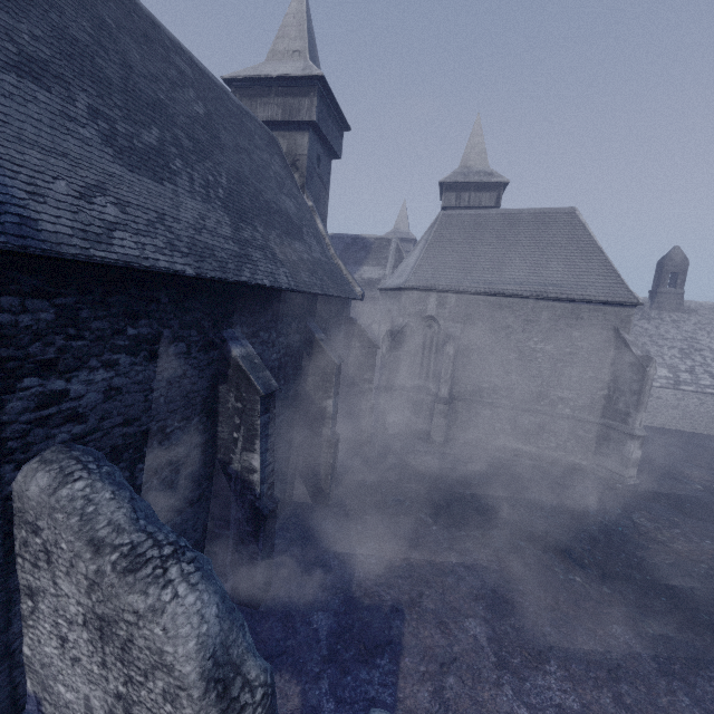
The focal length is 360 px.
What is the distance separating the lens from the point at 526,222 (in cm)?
1836

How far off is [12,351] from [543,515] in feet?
47.1

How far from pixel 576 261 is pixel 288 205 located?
43.0 feet

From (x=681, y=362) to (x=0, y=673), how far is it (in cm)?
3447

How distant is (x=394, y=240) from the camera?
26484 mm

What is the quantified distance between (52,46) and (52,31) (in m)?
0.37

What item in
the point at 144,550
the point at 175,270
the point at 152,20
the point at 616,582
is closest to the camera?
the point at 144,550

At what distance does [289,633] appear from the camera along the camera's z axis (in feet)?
23.7

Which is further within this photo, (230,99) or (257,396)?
(230,99)

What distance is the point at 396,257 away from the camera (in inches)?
1018

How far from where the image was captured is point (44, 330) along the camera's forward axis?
402 centimetres

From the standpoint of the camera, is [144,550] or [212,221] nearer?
[144,550]

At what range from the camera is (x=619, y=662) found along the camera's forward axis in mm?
7227

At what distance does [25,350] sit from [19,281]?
0.74 m

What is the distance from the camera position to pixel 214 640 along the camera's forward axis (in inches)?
142

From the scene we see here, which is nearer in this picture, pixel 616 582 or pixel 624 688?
pixel 624 688

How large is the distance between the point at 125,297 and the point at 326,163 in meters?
14.9

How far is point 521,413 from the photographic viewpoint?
16781mm

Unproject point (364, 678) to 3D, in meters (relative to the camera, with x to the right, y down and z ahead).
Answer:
(0.13, 5.84, 6.48)

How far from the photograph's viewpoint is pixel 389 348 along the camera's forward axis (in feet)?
60.0

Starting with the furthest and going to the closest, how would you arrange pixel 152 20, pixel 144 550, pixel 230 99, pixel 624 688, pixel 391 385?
pixel 391 385 > pixel 230 99 > pixel 152 20 > pixel 624 688 > pixel 144 550

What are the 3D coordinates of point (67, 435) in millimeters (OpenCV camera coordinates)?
(-3583, 973, 4418)

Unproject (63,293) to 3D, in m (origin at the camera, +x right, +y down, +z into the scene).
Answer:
(-3.43, -0.74, 4.17)
